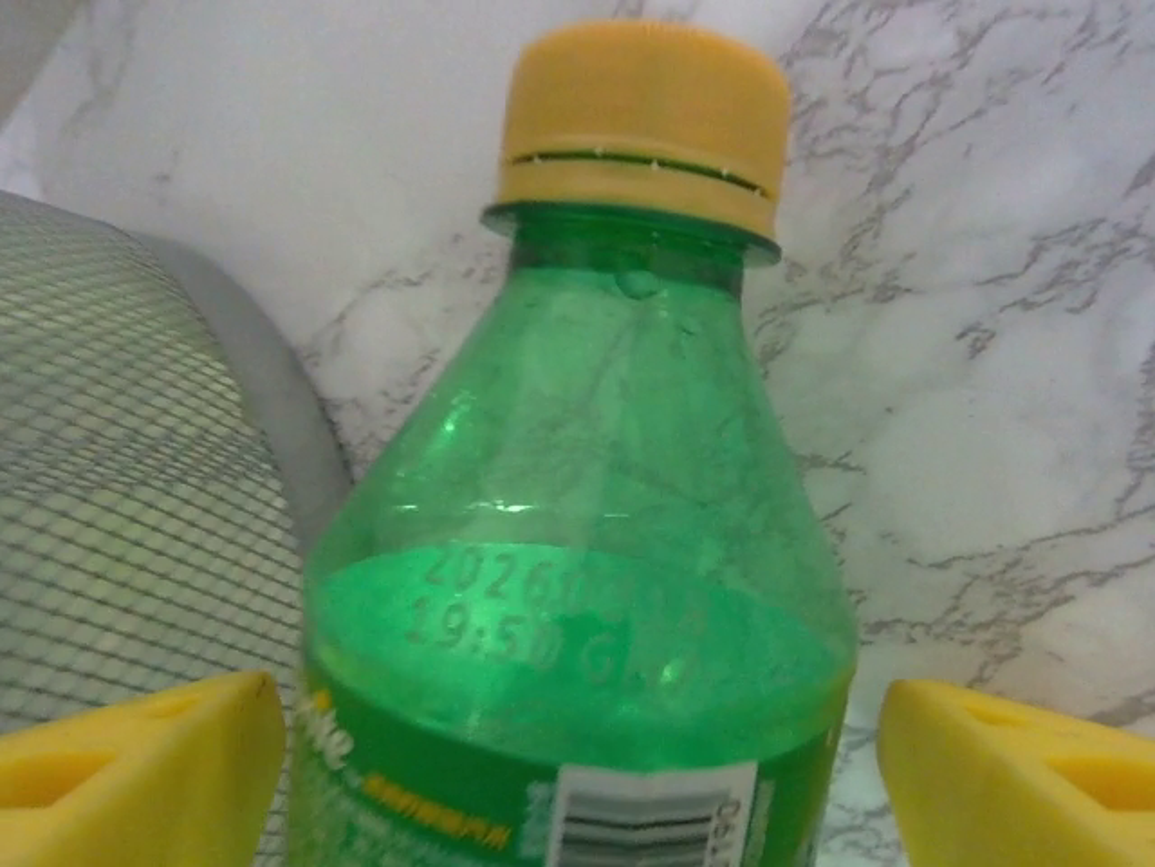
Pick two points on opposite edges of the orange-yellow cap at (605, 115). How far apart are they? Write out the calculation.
True size ≈ 2.8 cm
Endpoints: (508, 103), (785, 139)
Size in the image = √((785 − 508)² + (139 − 103)²) = 279 px
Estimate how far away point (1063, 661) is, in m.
0.085
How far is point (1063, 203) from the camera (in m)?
0.083
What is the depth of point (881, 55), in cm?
9.3
